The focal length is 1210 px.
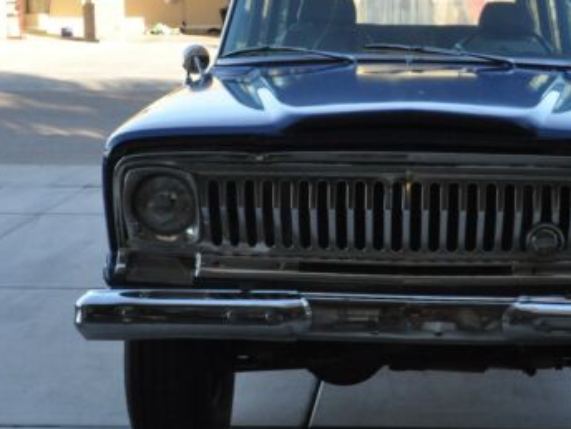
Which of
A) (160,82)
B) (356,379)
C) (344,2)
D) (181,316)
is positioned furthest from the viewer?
(160,82)

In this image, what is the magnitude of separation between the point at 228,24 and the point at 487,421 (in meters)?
2.06

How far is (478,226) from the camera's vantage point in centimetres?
364

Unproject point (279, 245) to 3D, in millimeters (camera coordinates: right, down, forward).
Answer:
(-17, 94, 3721)

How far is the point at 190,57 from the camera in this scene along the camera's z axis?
5.23 metres

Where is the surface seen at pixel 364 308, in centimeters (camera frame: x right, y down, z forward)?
(23, 28, 357)

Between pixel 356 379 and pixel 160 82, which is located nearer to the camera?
pixel 356 379

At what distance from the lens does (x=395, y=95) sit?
12.7 feet

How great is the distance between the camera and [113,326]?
361cm

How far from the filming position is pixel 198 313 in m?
3.56

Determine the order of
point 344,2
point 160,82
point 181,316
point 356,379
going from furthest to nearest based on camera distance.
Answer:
point 160,82, point 344,2, point 356,379, point 181,316

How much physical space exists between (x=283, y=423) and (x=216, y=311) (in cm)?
152

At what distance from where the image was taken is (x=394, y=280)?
12.0 feet

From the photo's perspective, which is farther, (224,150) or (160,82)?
(160,82)

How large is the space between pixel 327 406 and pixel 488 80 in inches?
65.1

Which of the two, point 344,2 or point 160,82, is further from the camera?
point 160,82

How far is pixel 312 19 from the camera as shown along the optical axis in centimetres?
524

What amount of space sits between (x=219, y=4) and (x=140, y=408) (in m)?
37.0

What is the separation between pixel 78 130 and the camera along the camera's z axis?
15.2m

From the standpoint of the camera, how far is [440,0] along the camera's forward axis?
5.31 m

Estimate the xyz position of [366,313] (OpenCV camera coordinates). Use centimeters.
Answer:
(24, 29, 358)

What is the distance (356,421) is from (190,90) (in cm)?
153

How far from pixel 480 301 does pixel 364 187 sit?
50cm
